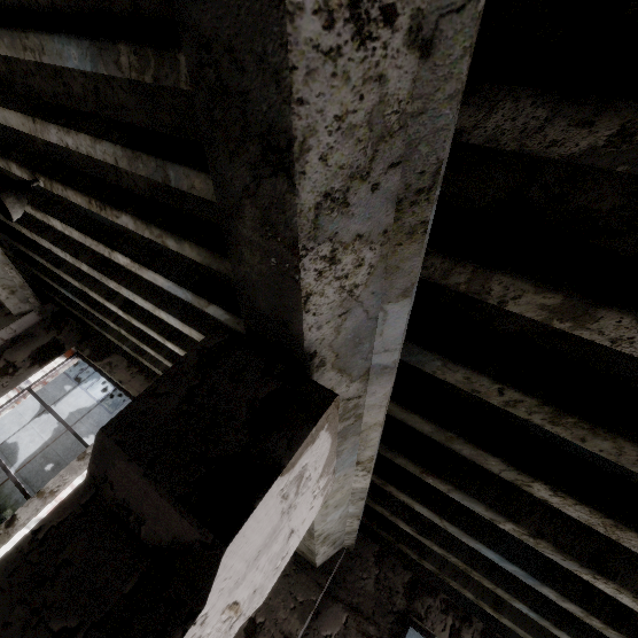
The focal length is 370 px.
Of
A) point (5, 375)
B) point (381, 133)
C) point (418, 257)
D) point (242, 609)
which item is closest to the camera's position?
point (381, 133)

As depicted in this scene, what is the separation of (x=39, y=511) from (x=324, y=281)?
16.3 ft

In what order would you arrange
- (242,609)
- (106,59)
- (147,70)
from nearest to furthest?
(242,609) < (147,70) < (106,59)

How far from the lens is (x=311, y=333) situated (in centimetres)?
114

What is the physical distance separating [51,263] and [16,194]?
6.94 feet

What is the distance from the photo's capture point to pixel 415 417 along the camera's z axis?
6.79 feet

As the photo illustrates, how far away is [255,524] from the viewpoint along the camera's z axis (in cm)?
102

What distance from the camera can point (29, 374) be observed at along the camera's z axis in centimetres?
536

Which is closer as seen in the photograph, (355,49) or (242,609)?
(355,49)

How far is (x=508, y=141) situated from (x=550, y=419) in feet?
3.66

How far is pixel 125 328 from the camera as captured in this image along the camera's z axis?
15.0 ft

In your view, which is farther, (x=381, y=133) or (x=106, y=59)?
(x=106, y=59)

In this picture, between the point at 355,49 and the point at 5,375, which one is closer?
the point at 355,49

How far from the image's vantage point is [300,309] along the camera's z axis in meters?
1.04

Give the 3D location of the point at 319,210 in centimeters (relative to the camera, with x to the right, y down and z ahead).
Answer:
(0, -25, 85)

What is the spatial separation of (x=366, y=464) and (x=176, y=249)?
1855 mm

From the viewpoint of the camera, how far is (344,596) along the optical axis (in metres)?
3.63

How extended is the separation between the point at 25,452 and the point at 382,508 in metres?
17.5

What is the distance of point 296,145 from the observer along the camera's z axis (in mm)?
709

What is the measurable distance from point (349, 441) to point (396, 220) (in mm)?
1279

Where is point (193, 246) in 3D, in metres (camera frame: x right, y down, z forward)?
(-0.80, -0.47, 2.29)

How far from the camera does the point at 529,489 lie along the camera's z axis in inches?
74.9

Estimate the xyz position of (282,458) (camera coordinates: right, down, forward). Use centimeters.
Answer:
(-11, 40, 106)
